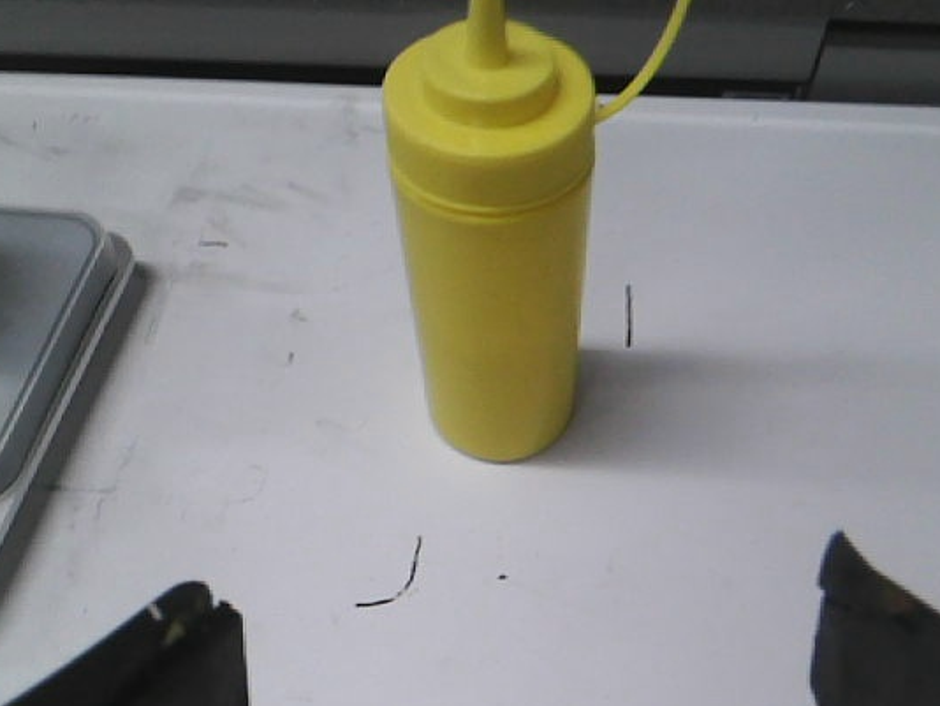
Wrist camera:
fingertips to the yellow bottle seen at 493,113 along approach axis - 0.145 m.
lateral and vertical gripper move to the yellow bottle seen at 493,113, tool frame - 0.007 m to the left, 0.061 m up.
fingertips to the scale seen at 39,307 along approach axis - 0.255 m.
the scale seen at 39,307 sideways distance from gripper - 0.199 m to the left.
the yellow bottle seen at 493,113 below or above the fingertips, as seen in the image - Above.
